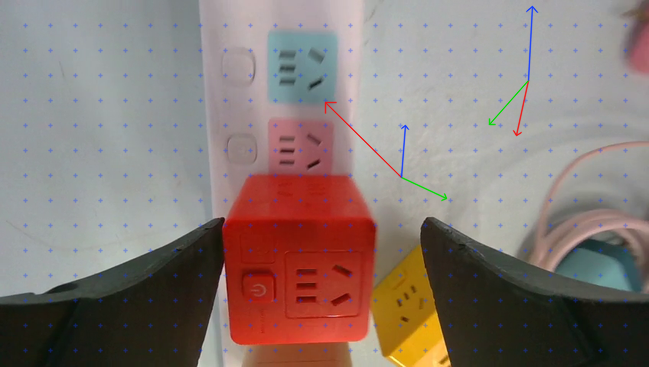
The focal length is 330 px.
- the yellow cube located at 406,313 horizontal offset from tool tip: 4.8 cm right.
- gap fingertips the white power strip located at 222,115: 7.7 cm.
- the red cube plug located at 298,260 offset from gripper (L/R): 0.8 cm left.
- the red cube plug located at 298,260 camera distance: 11.9 cm.
